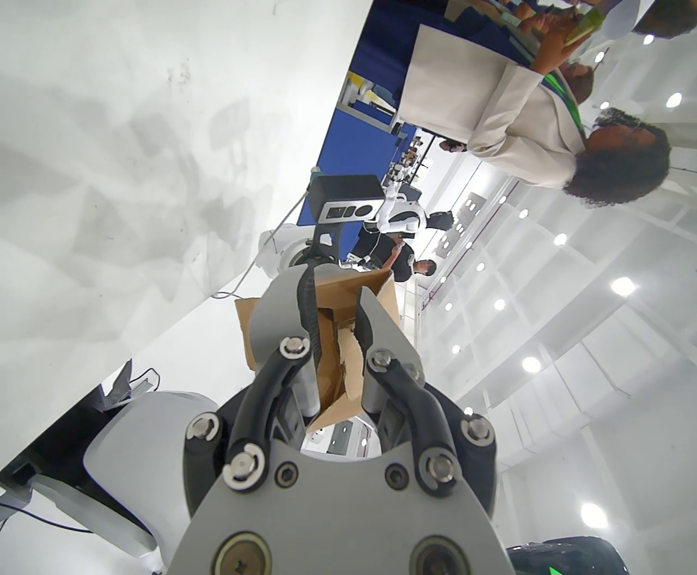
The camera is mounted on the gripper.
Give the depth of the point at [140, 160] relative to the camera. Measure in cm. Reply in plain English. From the viewpoint of this photo, the point at [140, 160] is 19.1 centimetres away.
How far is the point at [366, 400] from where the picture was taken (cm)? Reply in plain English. The camera is separated from the point at [366, 400] by 9.4 centimetres.
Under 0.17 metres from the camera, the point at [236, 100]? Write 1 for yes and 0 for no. 0
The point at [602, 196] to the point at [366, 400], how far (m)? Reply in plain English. From the point at [602, 196] to the point at [366, 400] it is 1.109 metres.
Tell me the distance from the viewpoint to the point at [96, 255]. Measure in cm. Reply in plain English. The point at [96, 255] sits 19.4 centimetres from the camera.
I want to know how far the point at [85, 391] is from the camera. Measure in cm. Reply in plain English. The point at [85, 391] sits 24.2 centimetres from the camera.
